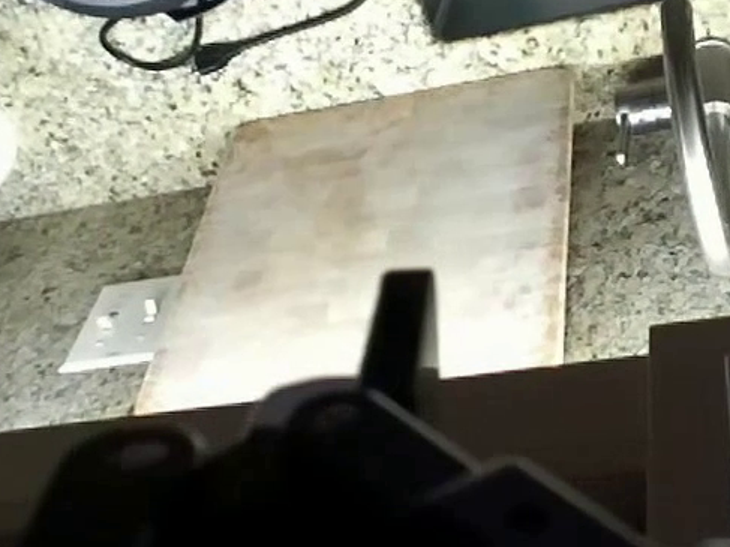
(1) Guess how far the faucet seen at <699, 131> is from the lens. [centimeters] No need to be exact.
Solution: Its depth is about 71 cm.
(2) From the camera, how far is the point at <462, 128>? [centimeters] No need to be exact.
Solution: I'd estimate 109 cm.
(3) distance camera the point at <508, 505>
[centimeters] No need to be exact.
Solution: That's 9 cm.
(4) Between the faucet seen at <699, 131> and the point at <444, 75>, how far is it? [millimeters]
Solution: About 451 mm apart.
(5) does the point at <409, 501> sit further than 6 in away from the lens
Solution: nope
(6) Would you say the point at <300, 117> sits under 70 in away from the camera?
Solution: yep
